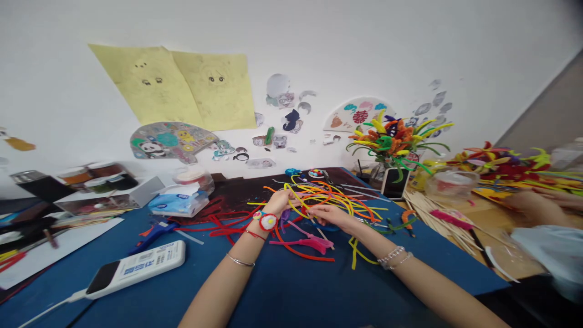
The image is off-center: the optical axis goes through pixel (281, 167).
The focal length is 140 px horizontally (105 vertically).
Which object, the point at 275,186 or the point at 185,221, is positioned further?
the point at 275,186

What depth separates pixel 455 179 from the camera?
1.603 feet

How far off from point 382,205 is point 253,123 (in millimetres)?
604

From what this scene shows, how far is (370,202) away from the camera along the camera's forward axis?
0.490 metres

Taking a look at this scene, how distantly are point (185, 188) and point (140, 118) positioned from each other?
15.01 inches

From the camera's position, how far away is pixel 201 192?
484 millimetres

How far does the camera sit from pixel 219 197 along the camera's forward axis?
1.784 ft

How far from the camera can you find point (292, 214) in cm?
45.3

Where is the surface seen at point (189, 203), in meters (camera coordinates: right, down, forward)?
(-0.279, 0.146, 0.439)

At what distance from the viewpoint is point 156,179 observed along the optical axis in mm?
663

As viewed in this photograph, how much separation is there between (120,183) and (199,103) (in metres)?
0.486

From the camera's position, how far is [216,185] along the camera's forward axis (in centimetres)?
63.5

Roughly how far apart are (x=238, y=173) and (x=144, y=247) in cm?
43.7

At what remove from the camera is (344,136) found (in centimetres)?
67.3

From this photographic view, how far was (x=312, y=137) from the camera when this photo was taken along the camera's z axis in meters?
0.658

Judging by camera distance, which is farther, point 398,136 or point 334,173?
point 334,173

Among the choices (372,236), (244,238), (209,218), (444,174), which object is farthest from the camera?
(444,174)

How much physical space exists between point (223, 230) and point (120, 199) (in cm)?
57.9

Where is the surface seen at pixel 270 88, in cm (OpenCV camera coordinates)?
(-3.8, -37.0, 50.9)

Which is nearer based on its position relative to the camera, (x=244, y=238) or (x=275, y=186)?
(x=244, y=238)

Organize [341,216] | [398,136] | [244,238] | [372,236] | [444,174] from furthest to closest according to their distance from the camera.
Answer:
[444,174] → [398,136] → [341,216] → [372,236] → [244,238]

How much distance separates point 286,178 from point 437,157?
0.611 metres

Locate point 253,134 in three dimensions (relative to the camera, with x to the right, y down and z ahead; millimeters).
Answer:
(-113, -183, 604)
